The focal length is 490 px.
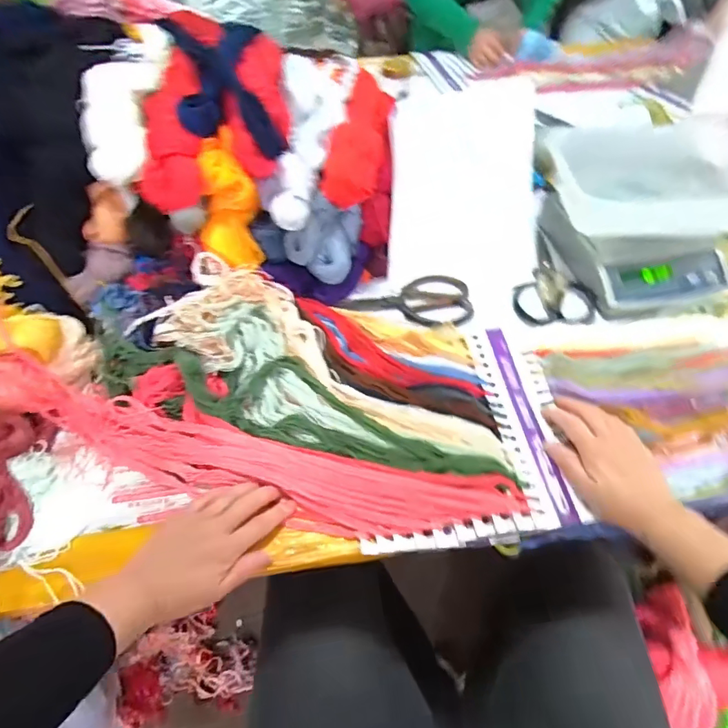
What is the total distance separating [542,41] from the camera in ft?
4.07

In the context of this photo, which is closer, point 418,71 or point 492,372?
point 492,372

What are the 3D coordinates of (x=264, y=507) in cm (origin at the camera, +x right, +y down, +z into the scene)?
(-10.2, 14.8, 50.6)

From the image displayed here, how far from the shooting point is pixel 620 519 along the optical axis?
462mm

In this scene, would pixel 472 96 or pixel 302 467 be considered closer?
pixel 302 467

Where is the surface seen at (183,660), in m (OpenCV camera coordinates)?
(-0.364, 0.598, 0.988)

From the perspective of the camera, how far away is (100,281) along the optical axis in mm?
631

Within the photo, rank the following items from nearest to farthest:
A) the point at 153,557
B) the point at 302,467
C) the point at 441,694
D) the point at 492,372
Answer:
the point at 153,557 → the point at 302,467 → the point at 492,372 → the point at 441,694

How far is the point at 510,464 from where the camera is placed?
1.637 feet

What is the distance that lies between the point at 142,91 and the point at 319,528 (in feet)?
1.83

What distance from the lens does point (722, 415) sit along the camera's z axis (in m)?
0.54

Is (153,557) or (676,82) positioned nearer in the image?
(153,557)

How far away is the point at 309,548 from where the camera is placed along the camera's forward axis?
49.1 centimetres

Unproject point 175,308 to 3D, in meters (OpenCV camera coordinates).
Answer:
(-0.222, -0.066, 0.578)

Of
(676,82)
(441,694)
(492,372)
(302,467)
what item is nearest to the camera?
(302,467)

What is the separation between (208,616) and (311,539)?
0.70 metres

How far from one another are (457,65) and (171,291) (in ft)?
3.45

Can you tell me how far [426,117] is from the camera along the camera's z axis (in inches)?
42.54

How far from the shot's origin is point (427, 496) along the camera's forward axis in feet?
1.59

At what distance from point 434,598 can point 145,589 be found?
767mm

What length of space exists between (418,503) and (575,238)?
1.604 feet

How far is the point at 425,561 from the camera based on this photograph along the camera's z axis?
1058 millimetres

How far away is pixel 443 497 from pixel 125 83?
61.1 cm
